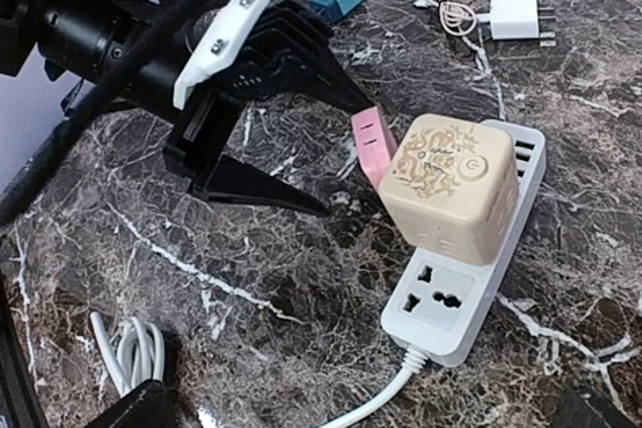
> Pulling the white power strip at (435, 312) toward the side edge of the photo it's farthest from: right or left?
Left
> Once the picture is rotated 180 degrees, which would have the smaller top-origin y pixel value, the white power strip or the beige cube plug?
The white power strip
